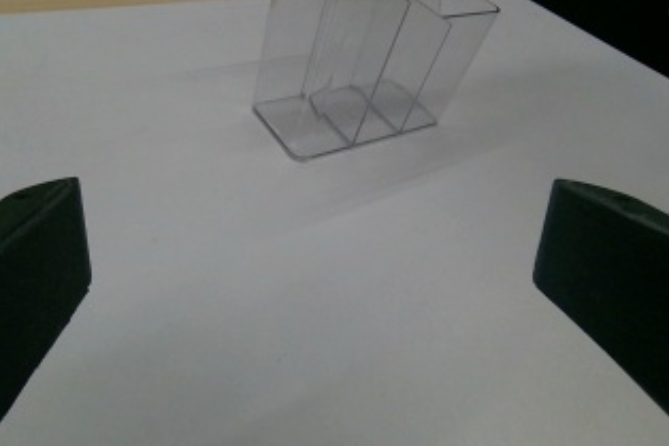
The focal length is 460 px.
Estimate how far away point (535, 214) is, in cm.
28.4
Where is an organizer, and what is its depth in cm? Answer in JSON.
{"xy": [376, 28], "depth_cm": 23.1}
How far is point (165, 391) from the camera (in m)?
0.172
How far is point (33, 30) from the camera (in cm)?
32.0
